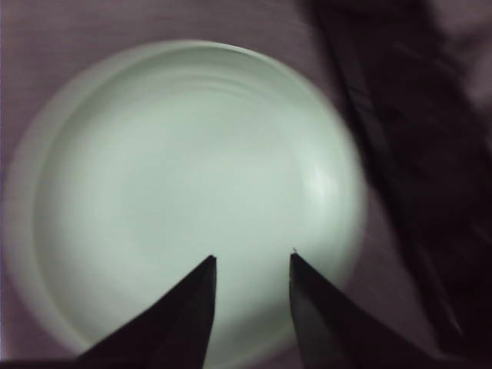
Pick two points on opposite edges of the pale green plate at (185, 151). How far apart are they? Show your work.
Actual span ≈ 25.0 cm
Edge pixels: (8, 182), (362, 221)
Apparent span = sqrt((362 - 8)^2 + (221 - 182)^2) = 356 px
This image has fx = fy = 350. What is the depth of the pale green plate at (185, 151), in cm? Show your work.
Depth = focal length * actual span / apparent span = 350 * 25.0 / 356 = 24.6 cm
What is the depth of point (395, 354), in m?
0.067
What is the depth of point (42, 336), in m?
0.205
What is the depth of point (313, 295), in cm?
9.0
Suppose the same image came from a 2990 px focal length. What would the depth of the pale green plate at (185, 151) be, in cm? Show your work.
Depth = focal length * actual span / apparent span = 2990 * 25.0 / 356 = 210.0 cm
